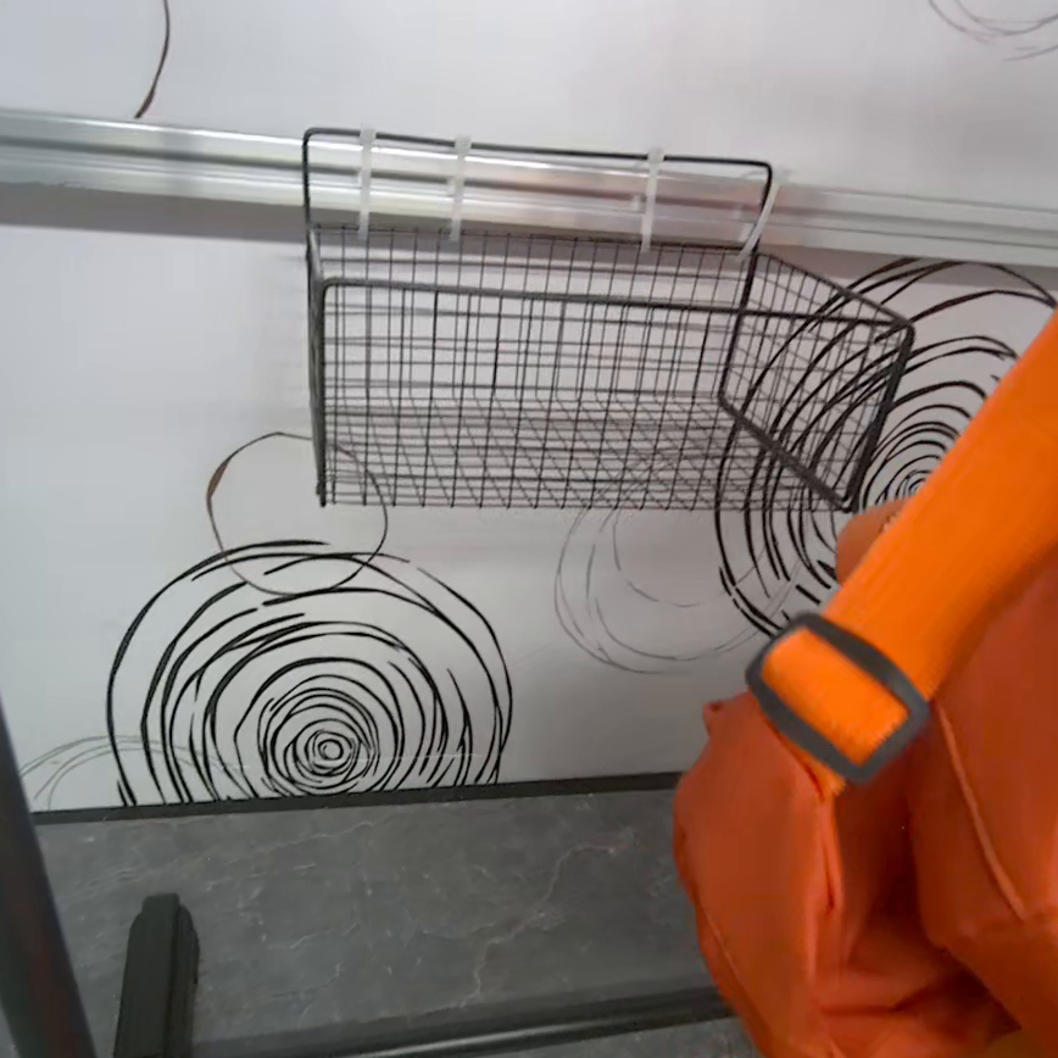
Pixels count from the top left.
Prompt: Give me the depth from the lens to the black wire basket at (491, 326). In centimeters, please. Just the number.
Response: 50.1

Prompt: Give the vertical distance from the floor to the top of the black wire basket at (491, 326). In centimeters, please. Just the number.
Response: 42.2

